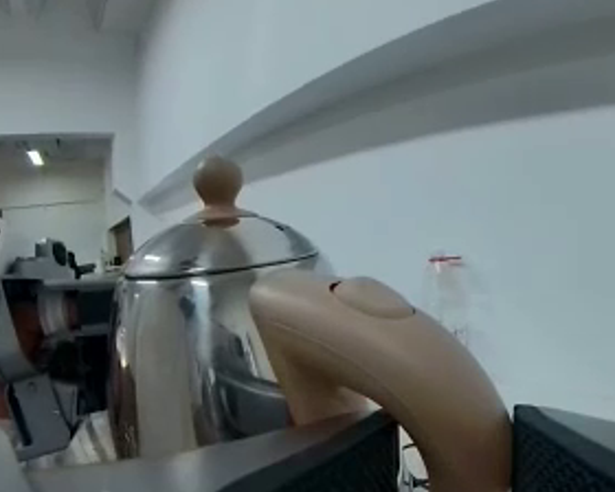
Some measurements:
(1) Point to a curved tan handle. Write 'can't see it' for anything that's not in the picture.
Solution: (418, 396)
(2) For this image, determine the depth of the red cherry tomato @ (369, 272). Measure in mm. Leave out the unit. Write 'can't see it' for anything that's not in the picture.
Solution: can't see it
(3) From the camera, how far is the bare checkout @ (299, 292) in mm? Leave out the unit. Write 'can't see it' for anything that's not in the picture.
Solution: can't see it
